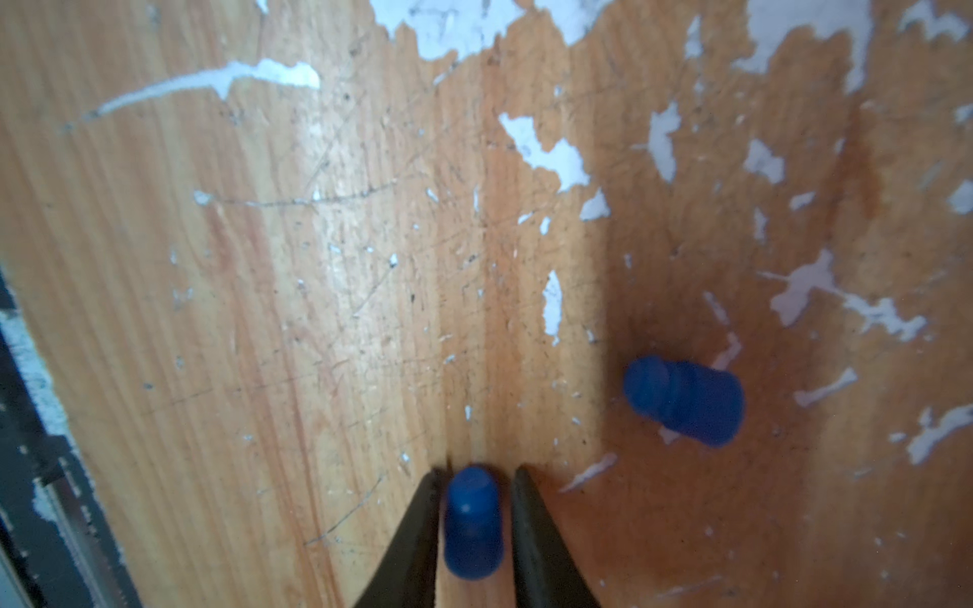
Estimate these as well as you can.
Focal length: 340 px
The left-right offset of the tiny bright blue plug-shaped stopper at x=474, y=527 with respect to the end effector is 0.1 cm to the left.
